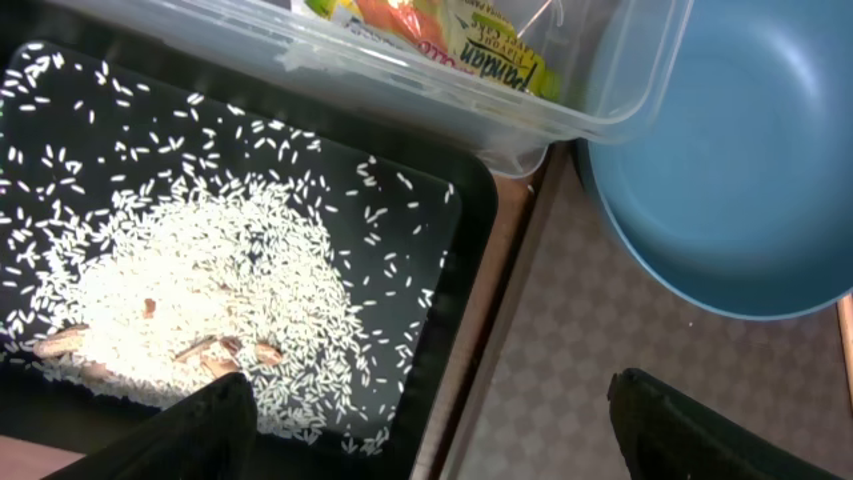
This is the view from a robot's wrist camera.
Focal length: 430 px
gripper move toward the black tray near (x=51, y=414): 7.5 inches to the left, 4.0 inches down, 3.3 inches forward
